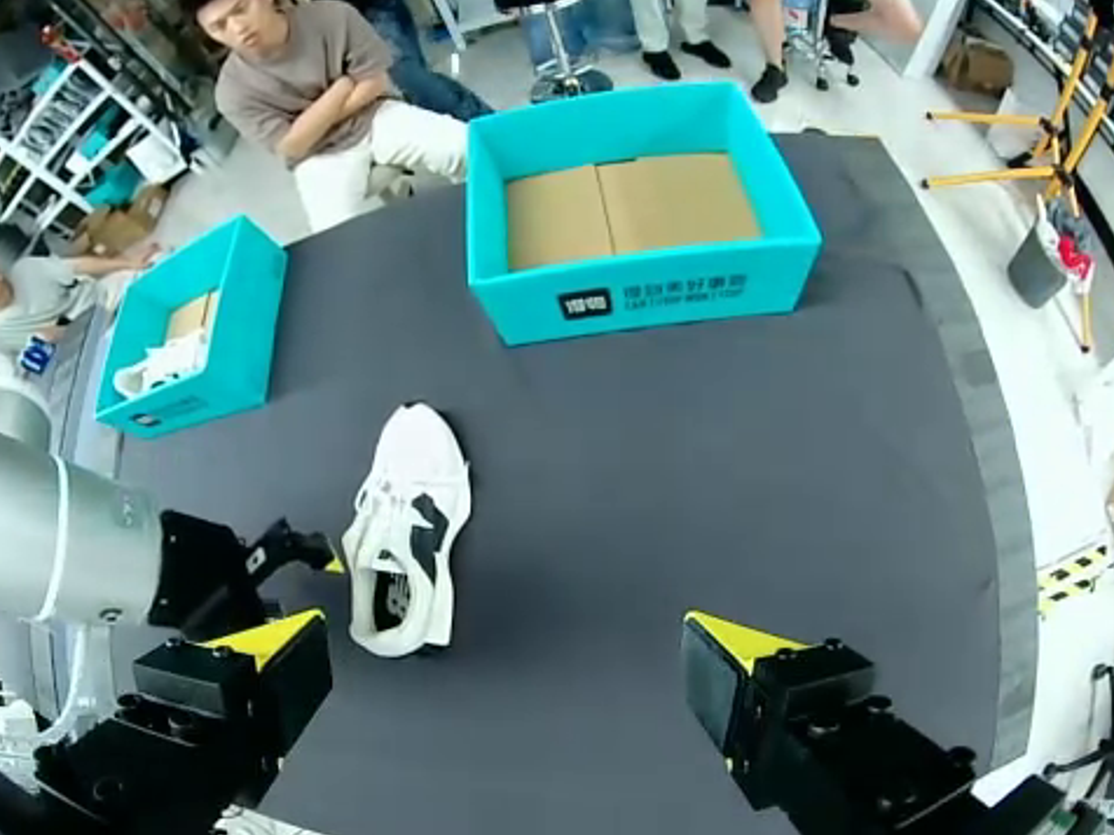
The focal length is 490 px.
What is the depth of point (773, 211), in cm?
49.8
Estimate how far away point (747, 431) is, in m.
0.501
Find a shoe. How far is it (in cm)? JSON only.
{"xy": [406, 525], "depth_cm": 49.7}
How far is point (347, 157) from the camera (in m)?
1.222
